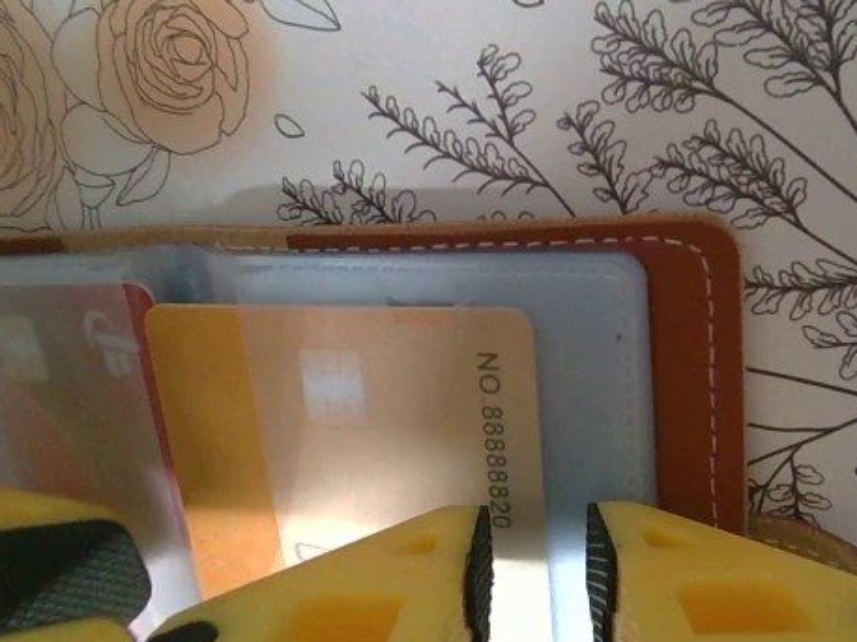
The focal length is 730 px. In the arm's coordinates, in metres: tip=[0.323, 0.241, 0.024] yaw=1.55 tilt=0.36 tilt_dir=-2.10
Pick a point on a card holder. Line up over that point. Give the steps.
Card holder: at (700, 371)
Where the gripper would land: (544, 527)
Gap right in the image: about 0.019 m
Gap up in the image: about 0.022 m
Image right, in the arm's axes = (cos(yaw), sin(yaw)) = (cos(1.55), sin(1.55)) = (0.021, 1.000)
Image up, in the arm's axes = (-sin(yaw), cos(yaw)) = (-1.000, 0.021)
Move = gap right * image right + gap up * image up = 0.019 * (0.021, 1.000) + 0.022 * (-1.000, 0.021) = (-0.022, 0.019) m
New position = tip + move = (0.323, 0.241) + (-0.022, 0.019) = (0.301, 0.260) m
Distance to move = sqrt((-0.022)^2 + 0.019^2) = 0.029 m
Already lined up (within 0.02 m)? 0.029 >= 0.02, so no
